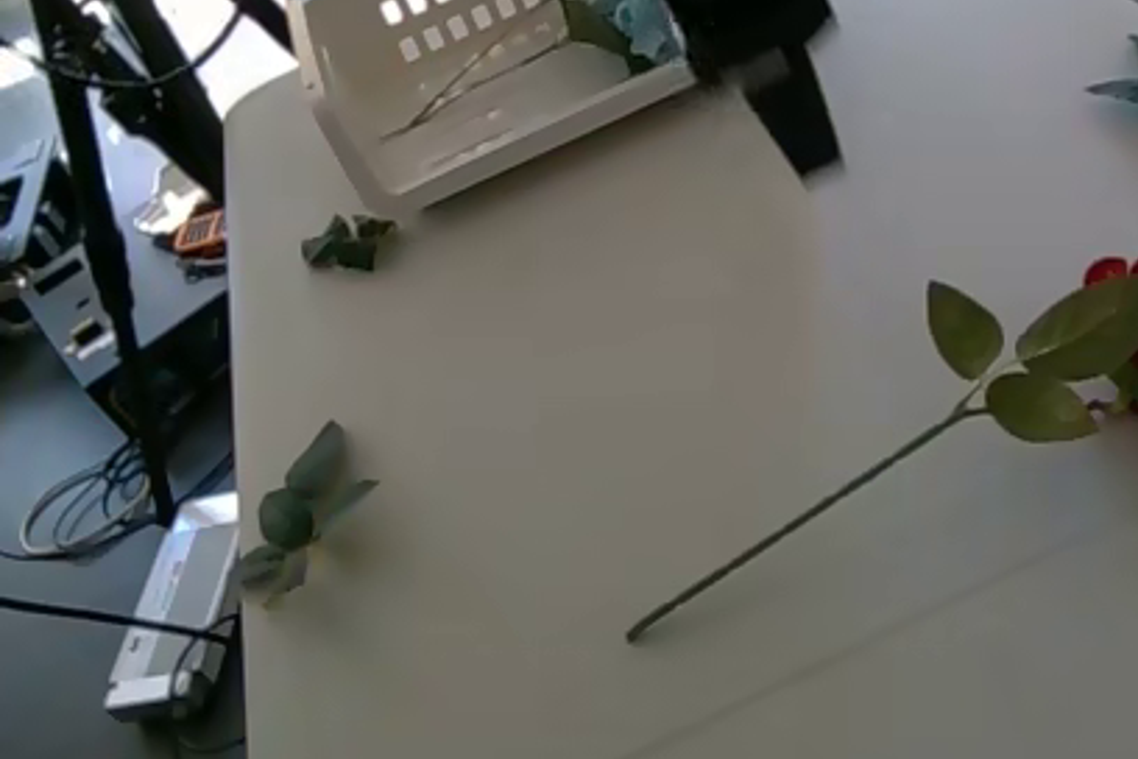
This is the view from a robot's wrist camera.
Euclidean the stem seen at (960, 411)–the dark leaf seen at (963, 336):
5.2 centimeters
